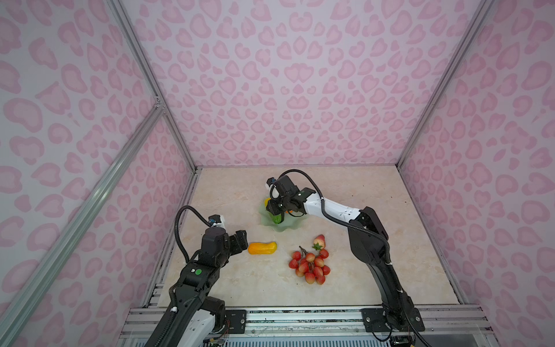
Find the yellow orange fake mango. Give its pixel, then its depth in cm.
(269, 247), 88.8 cm
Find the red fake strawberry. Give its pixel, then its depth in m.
(319, 242), 0.890 m
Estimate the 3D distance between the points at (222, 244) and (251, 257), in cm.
31.3
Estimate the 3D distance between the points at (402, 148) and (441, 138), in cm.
23.6
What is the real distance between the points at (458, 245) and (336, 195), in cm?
53.2
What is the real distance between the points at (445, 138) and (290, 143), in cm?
70.1
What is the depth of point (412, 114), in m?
1.027
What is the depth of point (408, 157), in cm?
120.1
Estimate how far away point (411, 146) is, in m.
1.141
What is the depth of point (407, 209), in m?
1.057
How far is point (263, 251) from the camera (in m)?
0.884
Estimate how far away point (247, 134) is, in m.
1.110
